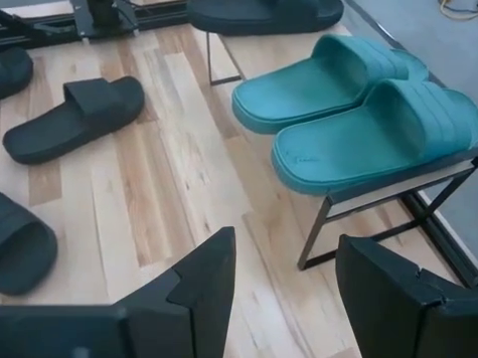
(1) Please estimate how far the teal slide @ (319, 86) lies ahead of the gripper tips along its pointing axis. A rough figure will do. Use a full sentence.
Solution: To be level with the teal slide @ (319, 86), the gripper must still advance 32 cm.
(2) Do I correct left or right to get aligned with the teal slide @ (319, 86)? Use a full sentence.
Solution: The side of the gripper that the teal slide @ (319, 86) is on is the right.
